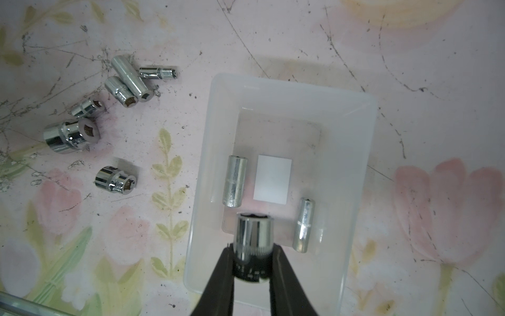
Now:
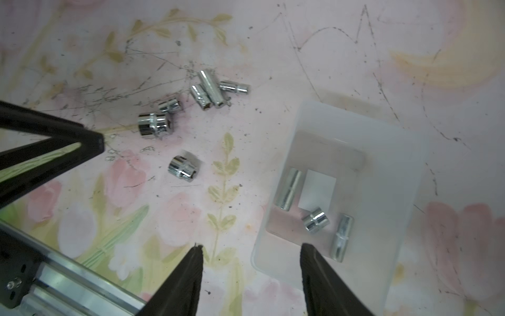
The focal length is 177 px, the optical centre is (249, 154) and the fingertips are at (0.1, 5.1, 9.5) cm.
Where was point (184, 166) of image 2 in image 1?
[114, 177]
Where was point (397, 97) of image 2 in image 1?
[351, 50]
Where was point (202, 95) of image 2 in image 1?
[121, 89]
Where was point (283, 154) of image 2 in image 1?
[229, 142]
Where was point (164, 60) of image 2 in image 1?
[72, 53]
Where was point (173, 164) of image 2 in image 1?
[100, 178]
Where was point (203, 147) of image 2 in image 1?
[138, 150]
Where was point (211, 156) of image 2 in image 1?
[149, 159]
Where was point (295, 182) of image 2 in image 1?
[238, 173]
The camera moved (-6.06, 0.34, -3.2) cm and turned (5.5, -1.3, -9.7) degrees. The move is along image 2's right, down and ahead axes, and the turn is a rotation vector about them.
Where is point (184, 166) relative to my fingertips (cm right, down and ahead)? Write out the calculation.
In image 1: (114, 177)
Lens distortion: small
Corrected for the turn = (114, 177) rotated by (-5.5, 1.3, 9.7) degrees = (115, 171)
Shift in x = 115 - 184 = -69 px
Pixels from centre = 115 - 249 = -134 px
Depth = (focal length * move right - pixels from centre * move ahead) / shift = (177 * (-6.06) - (-134) * (-3.2)) / (-69) = (-1072.62 - 428.8) / (-69) = -1501.42 / (-69) = 21.8 cm
Right of the camera = (x - centre x) * depth / focal length = (184 - 249) * 21.8 / 177 = -8.0 cm
Down from the camera = (y - centre y) * depth / focal length = (166 - 154) * 21.8 / 177 = 1.5 cm
From the fingertips = (right, down, depth) - fingertips = (-8.0, 1.5, 21.8) - (0.1, 5.1, 9.5) = (-8.1, -3.6, 12.3) cm
Between the fingers? no
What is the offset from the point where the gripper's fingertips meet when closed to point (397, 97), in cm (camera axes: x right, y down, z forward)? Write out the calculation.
In image 1: (351, 50)
Lens distortion: small
Corrected for the turn = (351, 50) rotated by (-5.5, 1.3, 9.7) degrees = (366, 88)
Shift in x = 366 - 397 = -31 px
Pixels from centre = 366 - 249 = 117 px
Depth = (focal length * move right - pixels from centre * move ahead) / shift = (177 * (-6.06) - 117 * (-3.2)) / (-31) = (-1072.62 - (-374.4)) / (-31) = -698.22 / (-31) = 22.5 cm
Right of the camera ≈ 18.8 cm
Down from the camera ≈ -6.7 cm
From the fingertips = (right, down, depth) - fingertips = (18.8, -6.7, 22.5) - (0.1, 5.1, 9.5) = (18.7, -11.8, 13.0) cm
Between the fingers? no
